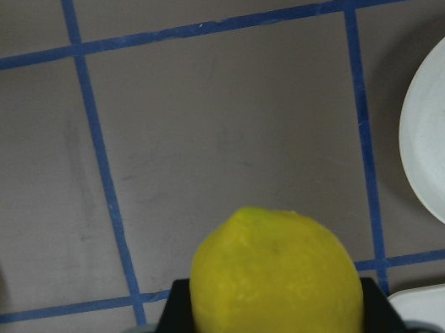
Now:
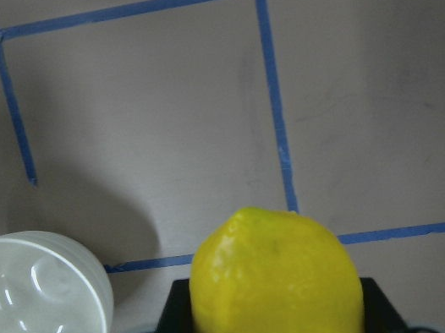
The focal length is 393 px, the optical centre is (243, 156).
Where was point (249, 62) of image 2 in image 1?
[73, 123]
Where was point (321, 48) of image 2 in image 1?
[142, 111]
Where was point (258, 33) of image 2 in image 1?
[80, 96]
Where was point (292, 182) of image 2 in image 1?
[125, 238]
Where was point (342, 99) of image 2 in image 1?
[166, 158]
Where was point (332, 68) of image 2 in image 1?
[155, 130]
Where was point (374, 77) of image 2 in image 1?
[195, 138]
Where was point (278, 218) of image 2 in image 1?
moved
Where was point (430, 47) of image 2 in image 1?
[244, 110]
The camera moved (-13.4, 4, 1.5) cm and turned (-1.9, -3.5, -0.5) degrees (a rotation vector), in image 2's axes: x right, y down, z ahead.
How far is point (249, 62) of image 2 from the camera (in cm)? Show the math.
Same point in image 1: (73, 123)
Lens distortion: small
Without the rotation = (73, 123) rotated by (1.9, 3.5, 0.5) degrees = (101, 109)
Parallax in x = 101 - 249 = -148 px
Pixels from centre = 101 - 243 = -142 px
Depth = (focal length * move right - pixels from centre * move ahead) / parallax = (393 * (-13.4) - (-142) * 1.5) / (-148) = (-5266.2 - (-213)) / (-148) = -5053.2 / (-148) = 34.1 cm
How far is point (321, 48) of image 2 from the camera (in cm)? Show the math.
Same point in image 1: (142, 111)
Lens distortion: small
Without the rotation = (142, 111) rotated by (1.9, 3.5, 0.5) degrees = (167, 98)
Parallax in x = 167 - 321 = -154 px
Pixels from centre = 167 - 243 = -76 px
Depth = (focal length * move right - pixels from centre * move ahead) / parallax = (393 * (-13.4) - (-76) * 1.5) / (-154) = (-5266.2 - (-114)) / (-154) = -5152.2 / (-154) = 33.5 cm
